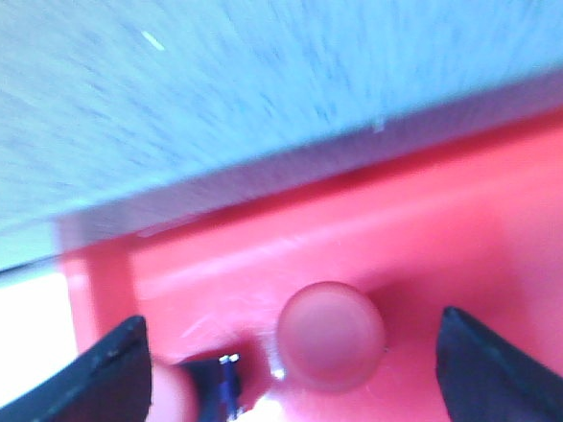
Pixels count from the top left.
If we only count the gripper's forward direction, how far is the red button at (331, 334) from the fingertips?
4.1 cm
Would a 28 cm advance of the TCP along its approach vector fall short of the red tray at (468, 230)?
No
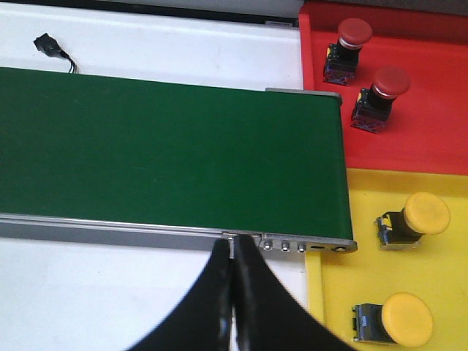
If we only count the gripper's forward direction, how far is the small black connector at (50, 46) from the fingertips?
37.5 cm
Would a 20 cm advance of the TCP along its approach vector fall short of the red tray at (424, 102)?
Yes
